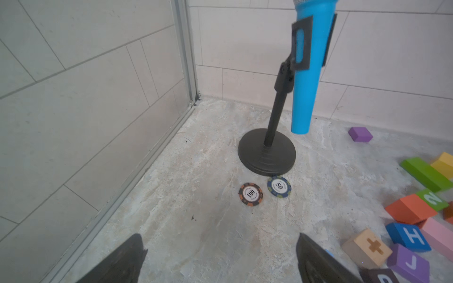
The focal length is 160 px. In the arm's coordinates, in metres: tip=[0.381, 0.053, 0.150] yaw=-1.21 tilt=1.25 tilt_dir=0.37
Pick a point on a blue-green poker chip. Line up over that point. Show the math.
Blue-green poker chip: at (279, 186)
Spot straight below the gripper: (221, 278)
Offset right in the picture ≈ 0.100 m
Offset up in the picture ≈ 0.117 m
Picture right, in the arm's axes = (cos(yaw), sin(yaw)) = (cos(-1.21), sin(-1.21)) = (0.353, -0.936)
Picture up, in the arm's axes = (-sin(yaw), cos(yaw)) = (0.936, 0.353)
Move = offset right * picture right + offset up * picture up = 0.100 * (0.353, -0.936) + 0.117 * (0.936, 0.353) = (0.145, -0.052) m
New position = tip + move = (0.381, 0.053) + (0.145, -0.052) = (0.526, 0.001) m
Distance to move = sqrt(0.145^2 + (-0.052)^2) = 0.154 m
Lined up before the move (within 0.02 m)? 0.154 >= 0.02, so no
